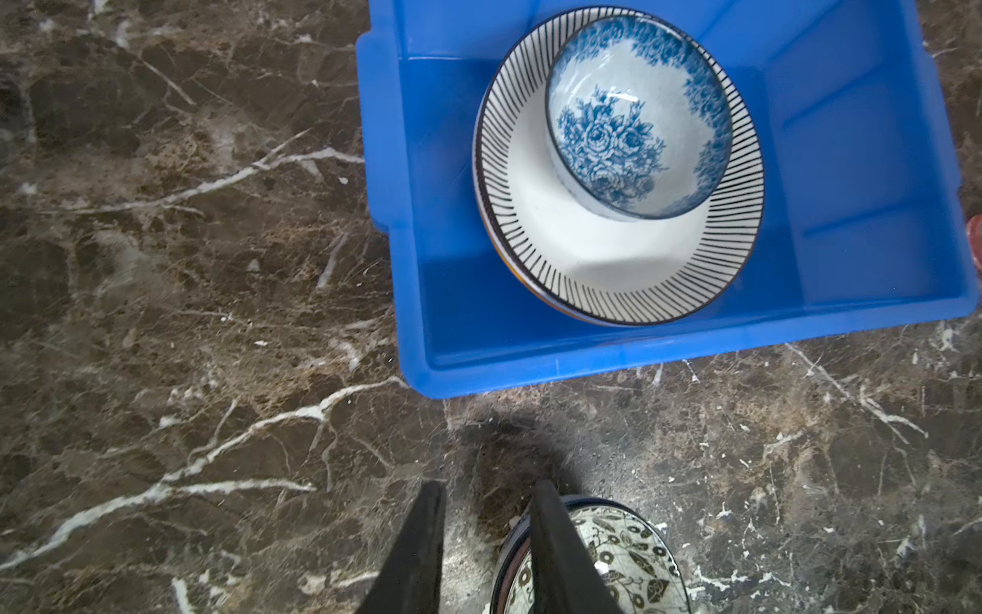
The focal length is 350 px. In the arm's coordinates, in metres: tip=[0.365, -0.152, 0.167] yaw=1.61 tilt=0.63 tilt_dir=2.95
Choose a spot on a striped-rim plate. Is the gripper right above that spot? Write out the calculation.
Striped-rim plate: pixel (611, 255)
Going straight down, the gripper lands at: (446, 415)
Error right in the picture ≈ 0.114 m
Error up in the picture ≈ 0.107 m
Picture right, in the arm's axes = (cos(yaw), sin(yaw)) = (cos(1.61), sin(1.61)) = (-0.039, 0.999)
Picture up, in the arm's axes = (-sin(yaw), cos(yaw)) = (-0.999, -0.039)
Move = error right * picture right + error up * picture up = 0.114 * (-0.039, 0.999) + 0.107 * (-0.999, -0.039) = (-0.111, 0.110) m
New position = tip + move = (0.365, -0.152) + (-0.111, 0.110) = (0.254, -0.042) m
Length of the move = sqrt((-0.111)^2 + 0.110^2) = 0.156 m
Lined up (within 0.02 m)? 0.156 >= 0.02, so no
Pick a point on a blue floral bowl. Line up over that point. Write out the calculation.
Blue floral bowl: pixel (632, 122)
Going straight down, the gripper lands at: (446, 415)
Error right in the picture ≈ 0.124 m
Error up in the picture ≈ 0.192 m
Picture right, in the arm's axes = (cos(yaw), sin(yaw)) = (cos(1.61), sin(1.61)) = (-0.039, 0.999)
Picture up, in the arm's axes = (-sin(yaw), cos(yaw)) = (-0.999, -0.039)
Move = error right * picture right + error up * picture up = 0.124 * (-0.039, 0.999) + 0.192 * (-0.999, -0.039) = (-0.197, 0.116) m
New position = tip + move = (0.365, -0.152) + (-0.197, 0.116) = (0.168, -0.036) m
Length of the move = sqrt((-0.197)^2 + 0.116^2) = 0.229 m
Lined up before the move (within 0.02 m)? 0.229 >= 0.02, so no
